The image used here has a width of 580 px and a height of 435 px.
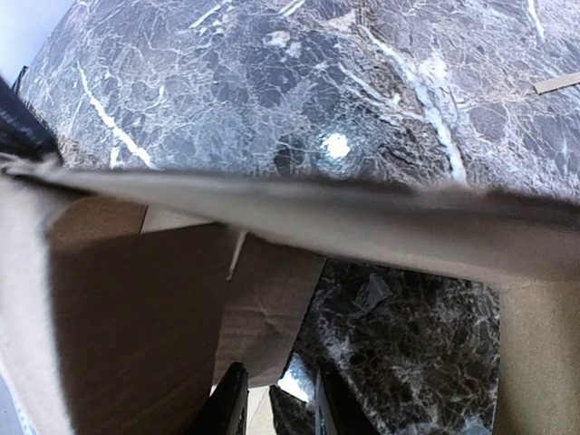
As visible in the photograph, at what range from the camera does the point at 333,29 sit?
13.3cm

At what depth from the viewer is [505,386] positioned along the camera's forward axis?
0.259ft

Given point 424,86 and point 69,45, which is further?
point 69,45

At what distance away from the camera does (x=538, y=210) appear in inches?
3.36

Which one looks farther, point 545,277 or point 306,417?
point 306,417

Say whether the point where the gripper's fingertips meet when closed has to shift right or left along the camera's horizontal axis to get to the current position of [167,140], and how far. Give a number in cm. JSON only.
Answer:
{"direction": "left", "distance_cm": 6.6}

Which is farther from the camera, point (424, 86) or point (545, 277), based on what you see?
point (424, 86)

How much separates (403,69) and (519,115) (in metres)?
0.052

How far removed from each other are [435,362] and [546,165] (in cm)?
8.3

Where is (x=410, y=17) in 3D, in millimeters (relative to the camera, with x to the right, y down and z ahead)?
(61, -95, 117)

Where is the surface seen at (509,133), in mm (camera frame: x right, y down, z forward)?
(86, -32, 93)

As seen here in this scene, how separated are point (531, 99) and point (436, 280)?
0.083 metres

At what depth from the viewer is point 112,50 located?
229 mm

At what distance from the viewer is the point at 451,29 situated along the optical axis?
0.108 m

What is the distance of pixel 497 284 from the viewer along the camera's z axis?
0.288 ft

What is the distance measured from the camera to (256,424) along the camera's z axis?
11.5 centimetres

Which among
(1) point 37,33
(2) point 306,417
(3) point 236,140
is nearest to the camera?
(2) point 306,417

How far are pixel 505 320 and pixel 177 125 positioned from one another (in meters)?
0.182

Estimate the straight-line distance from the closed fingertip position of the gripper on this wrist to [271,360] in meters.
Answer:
0.020

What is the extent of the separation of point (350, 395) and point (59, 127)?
0.330 m

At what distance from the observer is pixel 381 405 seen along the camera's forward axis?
97mm

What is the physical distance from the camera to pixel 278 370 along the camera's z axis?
0.376ft

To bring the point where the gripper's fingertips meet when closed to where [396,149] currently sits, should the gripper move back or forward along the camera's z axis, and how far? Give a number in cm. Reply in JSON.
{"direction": "forward", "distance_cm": 1.8}

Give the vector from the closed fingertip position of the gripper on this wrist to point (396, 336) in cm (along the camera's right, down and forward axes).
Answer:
(4.1, -1.0, 0.7)

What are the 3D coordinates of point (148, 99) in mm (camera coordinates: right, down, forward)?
(-89, -79, 184)

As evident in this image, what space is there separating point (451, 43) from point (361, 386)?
0.146 m

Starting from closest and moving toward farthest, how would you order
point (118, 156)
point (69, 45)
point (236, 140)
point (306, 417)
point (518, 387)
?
point (518, 387) < point (306, 417) < point (236, 140) < point (118, 156) < point (69, 45)
